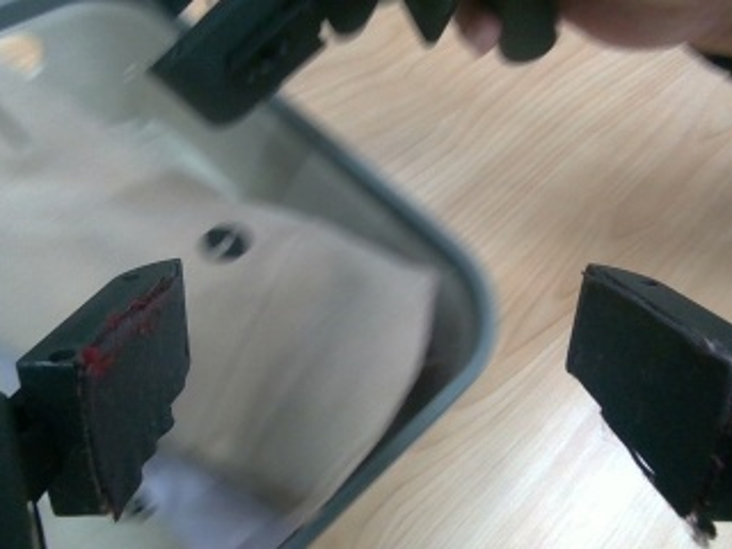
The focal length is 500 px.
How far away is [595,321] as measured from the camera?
0.096 m

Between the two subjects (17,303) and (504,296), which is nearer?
(17,303)

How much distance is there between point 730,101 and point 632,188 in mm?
137

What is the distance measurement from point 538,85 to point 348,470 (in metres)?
0.328

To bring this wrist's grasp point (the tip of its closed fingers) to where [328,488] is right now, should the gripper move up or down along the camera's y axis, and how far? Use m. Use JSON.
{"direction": "down", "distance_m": 0.053}

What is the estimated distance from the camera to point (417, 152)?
12.61 inches

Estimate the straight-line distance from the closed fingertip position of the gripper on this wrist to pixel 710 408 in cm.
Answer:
6.2

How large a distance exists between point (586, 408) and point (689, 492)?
7.13 inches

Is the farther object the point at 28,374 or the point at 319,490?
the point at 319,490

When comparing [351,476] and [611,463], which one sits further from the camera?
[611,463]

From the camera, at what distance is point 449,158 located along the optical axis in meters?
0.320

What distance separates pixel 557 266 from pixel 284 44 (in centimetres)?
21.8

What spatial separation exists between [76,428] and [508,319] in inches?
9.06

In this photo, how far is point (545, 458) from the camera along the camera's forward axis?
228mm

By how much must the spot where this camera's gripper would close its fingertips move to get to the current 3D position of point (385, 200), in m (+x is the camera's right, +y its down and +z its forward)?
(0.004, -0.034, 0.073)

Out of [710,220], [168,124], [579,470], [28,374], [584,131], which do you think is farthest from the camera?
[584,131]

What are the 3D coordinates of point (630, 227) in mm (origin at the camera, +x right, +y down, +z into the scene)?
(158, -28, 307)

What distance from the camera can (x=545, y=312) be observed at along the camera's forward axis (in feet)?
0.881

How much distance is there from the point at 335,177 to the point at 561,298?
5.88 inches

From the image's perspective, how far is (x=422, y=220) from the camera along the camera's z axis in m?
0.180

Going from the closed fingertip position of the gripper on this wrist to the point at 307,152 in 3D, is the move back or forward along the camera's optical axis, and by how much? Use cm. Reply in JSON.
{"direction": "forward", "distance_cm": 9.1}

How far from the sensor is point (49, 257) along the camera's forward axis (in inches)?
6.40

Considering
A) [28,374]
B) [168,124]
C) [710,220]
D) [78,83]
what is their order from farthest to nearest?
[710,220] > [168,124] > [78,83] > [28,374]

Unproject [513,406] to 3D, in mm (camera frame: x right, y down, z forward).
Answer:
(69, 62, 239)

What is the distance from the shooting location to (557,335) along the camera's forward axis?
262 mm

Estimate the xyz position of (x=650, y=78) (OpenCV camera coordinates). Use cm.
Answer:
(21.5, -14.8, 38.8)

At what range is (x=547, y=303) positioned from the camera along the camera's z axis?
0.893 ft
